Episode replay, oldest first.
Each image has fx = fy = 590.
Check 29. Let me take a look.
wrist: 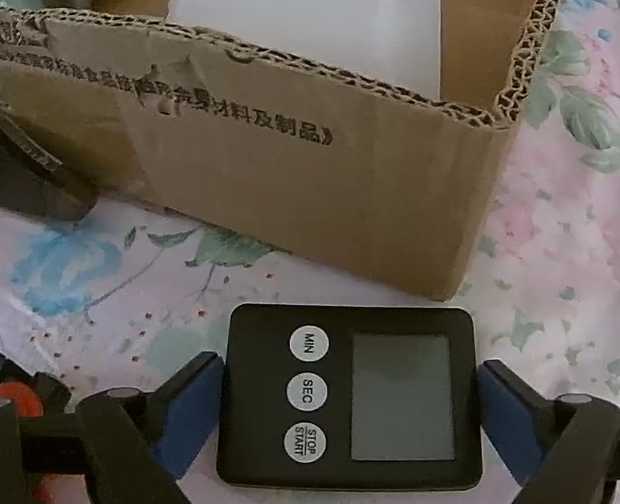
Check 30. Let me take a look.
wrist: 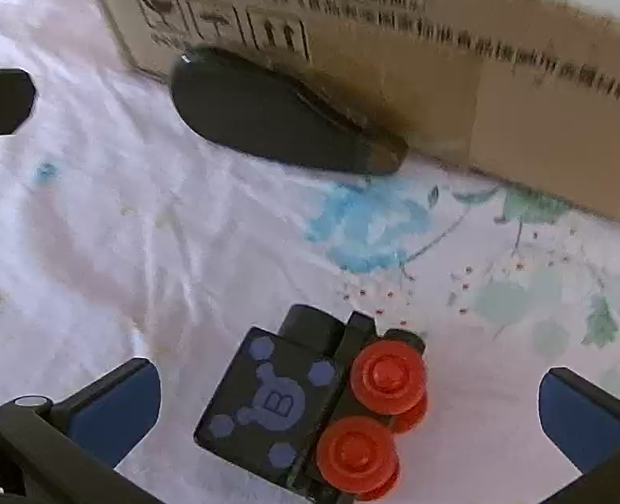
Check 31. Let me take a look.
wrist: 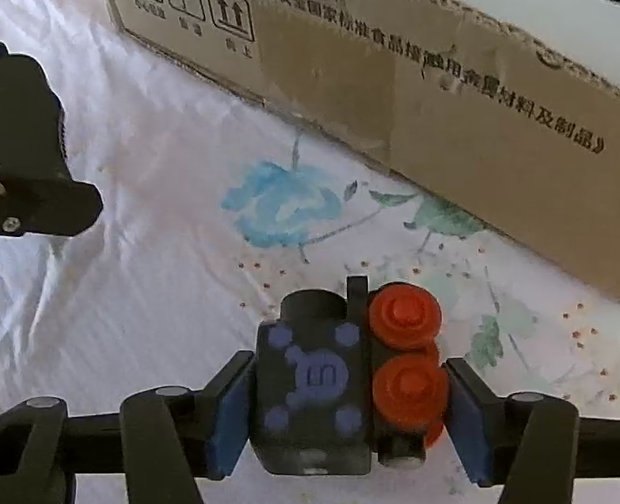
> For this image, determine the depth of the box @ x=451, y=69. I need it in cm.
14.6 cm
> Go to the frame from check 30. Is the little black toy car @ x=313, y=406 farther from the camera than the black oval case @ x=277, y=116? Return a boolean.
False
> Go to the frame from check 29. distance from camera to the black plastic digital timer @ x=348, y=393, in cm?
13.9 cm
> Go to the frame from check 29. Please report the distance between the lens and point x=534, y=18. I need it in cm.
12.8 cm
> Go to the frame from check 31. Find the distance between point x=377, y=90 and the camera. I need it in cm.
17.1 cm
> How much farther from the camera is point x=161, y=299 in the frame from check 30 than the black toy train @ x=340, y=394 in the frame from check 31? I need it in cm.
6.4 cm
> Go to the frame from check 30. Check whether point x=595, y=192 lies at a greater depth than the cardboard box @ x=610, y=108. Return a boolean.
True
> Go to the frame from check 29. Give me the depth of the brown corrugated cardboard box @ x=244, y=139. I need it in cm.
13.7 cm
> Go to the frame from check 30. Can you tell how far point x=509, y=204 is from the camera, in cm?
19.2 cm
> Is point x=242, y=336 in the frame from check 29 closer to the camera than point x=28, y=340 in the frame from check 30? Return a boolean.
True
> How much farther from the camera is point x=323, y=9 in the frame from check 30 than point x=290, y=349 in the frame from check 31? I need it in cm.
2.8 cm
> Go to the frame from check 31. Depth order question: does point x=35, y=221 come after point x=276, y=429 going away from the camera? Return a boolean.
True
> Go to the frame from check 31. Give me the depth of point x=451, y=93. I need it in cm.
15.3 cm
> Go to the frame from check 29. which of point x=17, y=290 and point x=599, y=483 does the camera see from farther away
Point x=17, y=290
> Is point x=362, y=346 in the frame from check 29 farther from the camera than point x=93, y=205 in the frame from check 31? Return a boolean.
False
